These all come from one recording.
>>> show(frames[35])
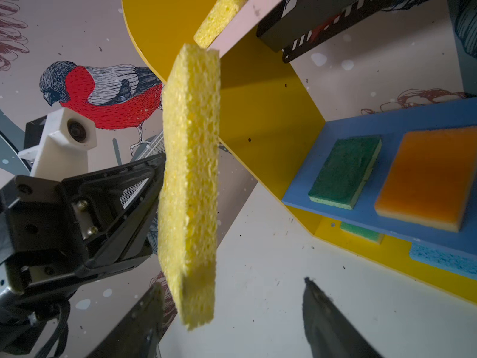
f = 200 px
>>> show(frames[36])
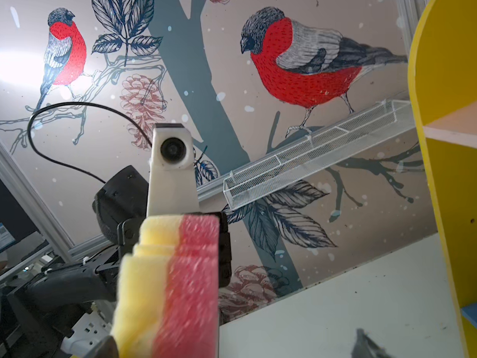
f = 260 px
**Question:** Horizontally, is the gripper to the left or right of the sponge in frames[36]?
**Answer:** right

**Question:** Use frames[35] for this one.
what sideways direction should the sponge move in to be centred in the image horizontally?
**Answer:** left

